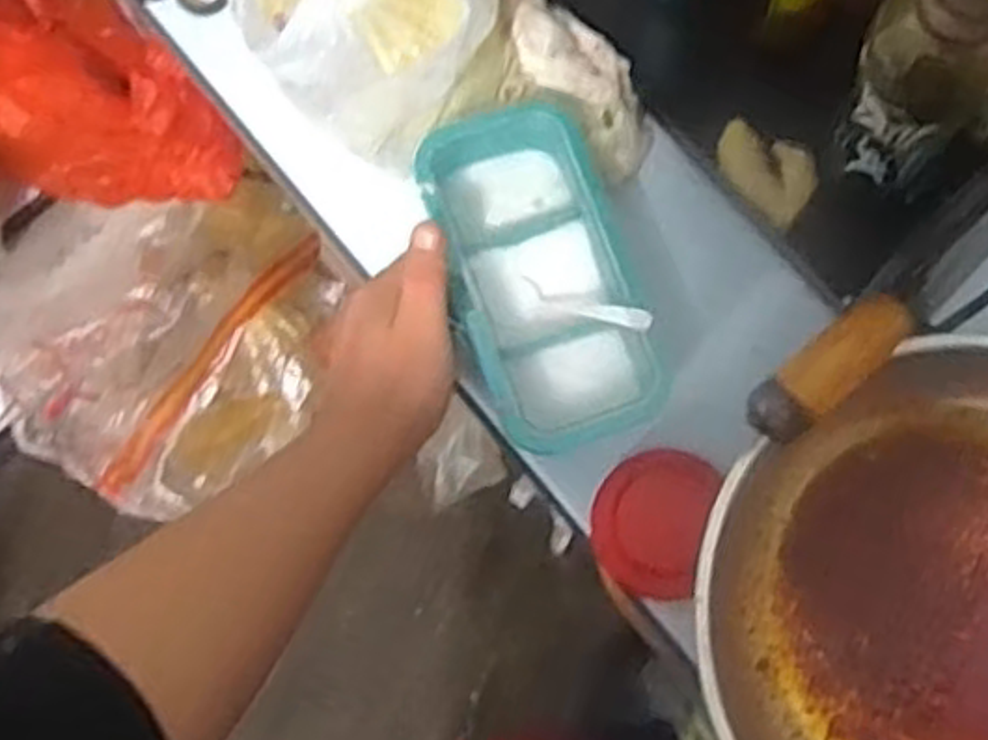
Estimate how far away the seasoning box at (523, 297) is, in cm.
63.0
